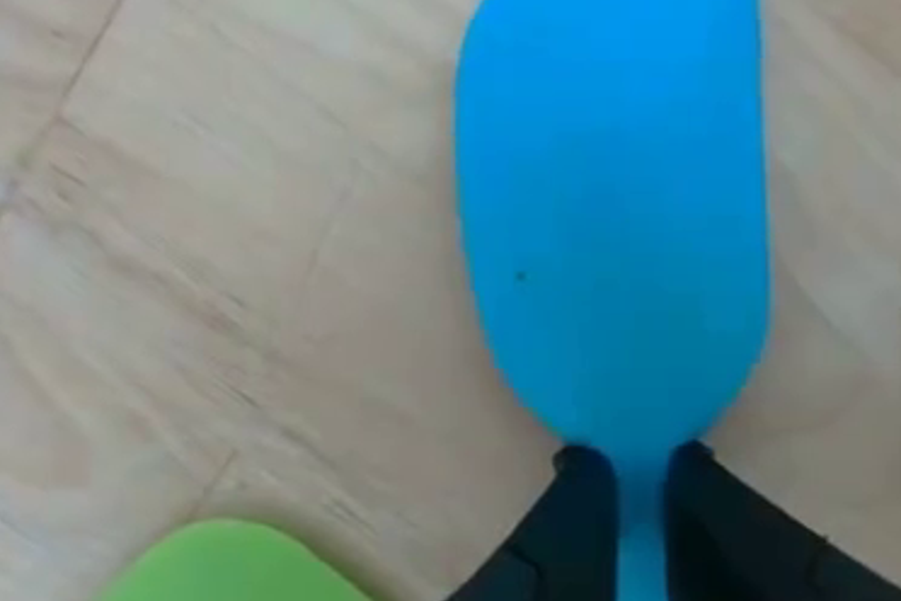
how much do i slide the jaws over and up or down so they're lined up on the blue spatula seen at 609,81 Answer: 0.5 cm to the left and 5.2 cm up should do it.
What's the range from the camera to the blue spatula seen at 609,81? Answer: I'd say 8.8 cm.
